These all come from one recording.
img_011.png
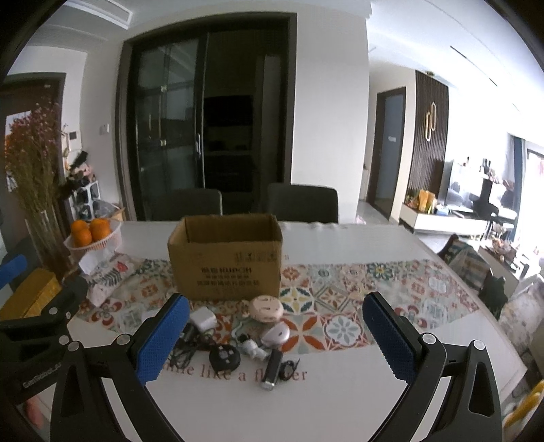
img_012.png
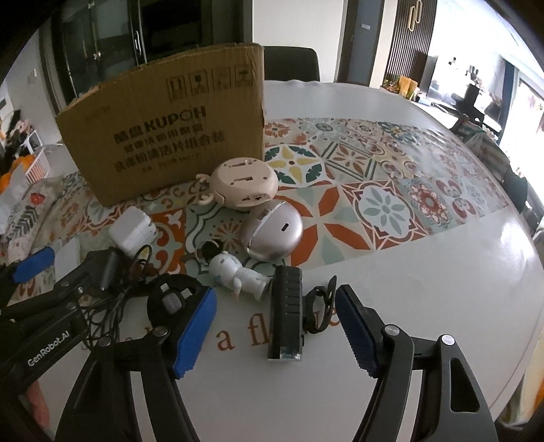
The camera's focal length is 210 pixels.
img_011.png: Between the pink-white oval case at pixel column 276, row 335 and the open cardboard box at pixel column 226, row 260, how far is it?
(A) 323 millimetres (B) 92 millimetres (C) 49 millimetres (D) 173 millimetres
D
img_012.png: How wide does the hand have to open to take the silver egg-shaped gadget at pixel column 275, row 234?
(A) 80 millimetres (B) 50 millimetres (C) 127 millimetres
B
